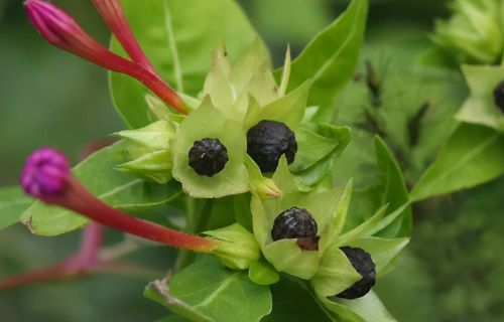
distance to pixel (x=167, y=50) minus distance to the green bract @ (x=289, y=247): 4.7 centimetres
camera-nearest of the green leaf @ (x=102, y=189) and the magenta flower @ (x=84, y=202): the magenta flower
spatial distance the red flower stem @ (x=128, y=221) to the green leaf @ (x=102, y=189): 3.1 centimetres
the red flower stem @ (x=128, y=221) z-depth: 21.8 centimetres
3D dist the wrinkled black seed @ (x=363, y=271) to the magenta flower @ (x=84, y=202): 5.0 centimetres
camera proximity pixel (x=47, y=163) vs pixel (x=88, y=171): pixel (x=47, y=163)
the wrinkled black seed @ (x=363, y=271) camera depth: 23.4 centimetres
